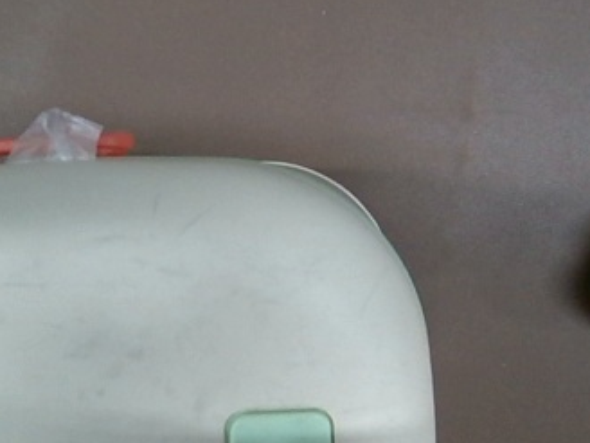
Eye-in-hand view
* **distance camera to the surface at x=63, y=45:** 35.3 centimeters
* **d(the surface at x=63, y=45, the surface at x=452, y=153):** 19.9 centimeters
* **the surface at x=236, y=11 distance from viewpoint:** 34.4 centimeters
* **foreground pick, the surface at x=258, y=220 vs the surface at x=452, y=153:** the surface at x=258, y=220
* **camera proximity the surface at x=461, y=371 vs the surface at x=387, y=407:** the surface at x=387, y=407
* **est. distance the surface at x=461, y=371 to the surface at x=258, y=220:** 21.7 centimeters
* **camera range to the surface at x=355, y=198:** 33.2 centimeters
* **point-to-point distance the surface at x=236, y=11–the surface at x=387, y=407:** 23.6 centimeters
